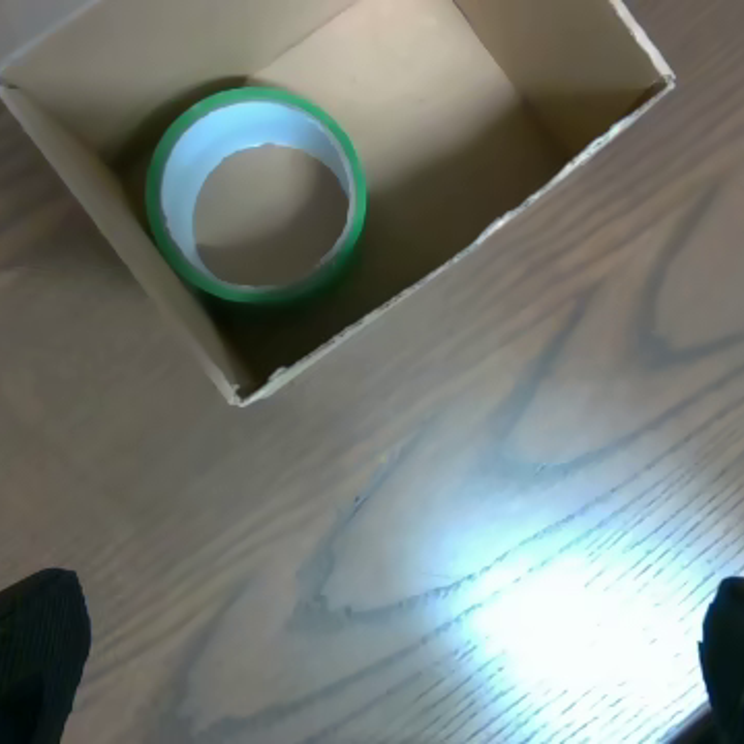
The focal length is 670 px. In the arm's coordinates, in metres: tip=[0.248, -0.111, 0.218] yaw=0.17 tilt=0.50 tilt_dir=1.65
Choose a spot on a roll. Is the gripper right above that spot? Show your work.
Roll: pixel (259, 195)
Spot straight below the gripper: (363, 461)
Error right in the picture ≈ -0.052 m
Error up in the picture ≈ 0.128 m
Picture right, in the arm's axes = (cos(yaw), sin(yaw)) = (cos(0.17), sin(0.17)) = (0.986, 0.169)
Picture up, in the arm's axes = (-sin(yaw), cos(yaw)) = (-0.169, 0.986)
Move = error right × picture right + error up × picture up = -0.052 × (0.986, 0.169) + 0.128 × (-0.169, 0.986) = (-0.073, 0.117) m
New position = tip + move = (0.248, -0.111) + (-0.073, 0.117) = (0.175, 0.006) m
Distance to move = √((-0.073)² + 0.117²) = 0.138 m
Lined up (within 0.02 m)? 0.138 ≥ 0.02, so no
